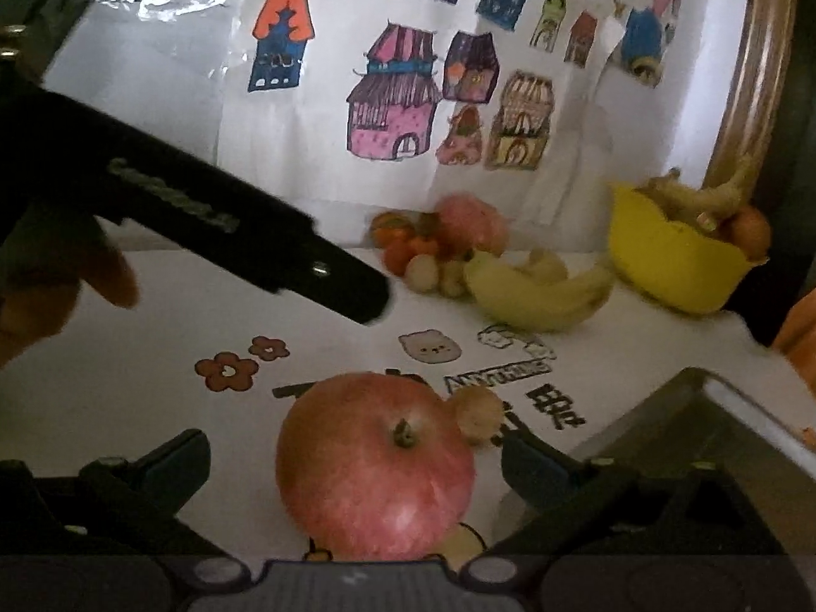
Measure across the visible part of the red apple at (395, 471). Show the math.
Real span ≈ 6.7 cm
Edge pixels: (275, 453), (474, 483)
Span in the image = sqrt((474 - 275)^2 + (483 - 453)^2) = 201 px
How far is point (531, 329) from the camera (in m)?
0.329
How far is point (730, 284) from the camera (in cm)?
38.3
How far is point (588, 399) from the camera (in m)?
0.273
